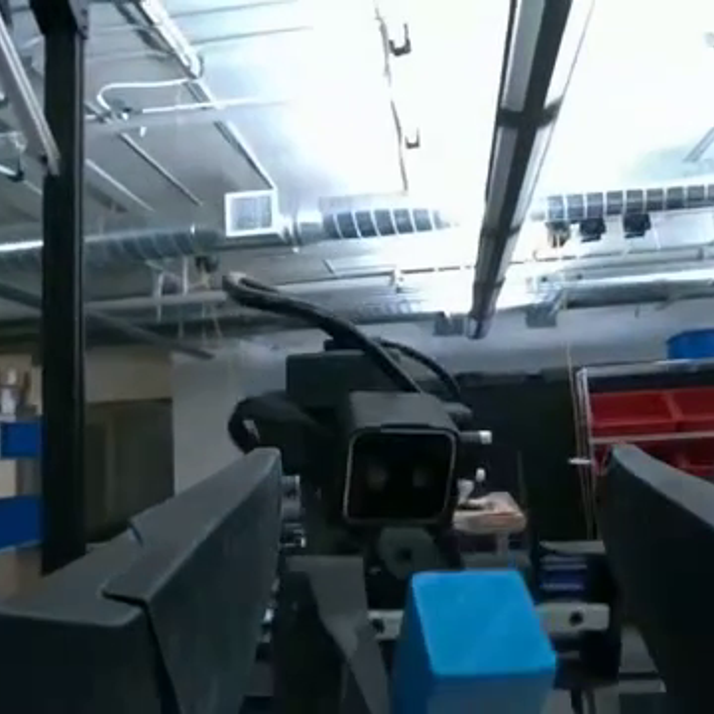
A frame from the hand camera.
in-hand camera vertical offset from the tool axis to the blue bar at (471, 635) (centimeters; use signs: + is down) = +6
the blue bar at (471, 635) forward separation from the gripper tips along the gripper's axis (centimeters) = 2
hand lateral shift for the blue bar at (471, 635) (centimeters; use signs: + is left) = -1
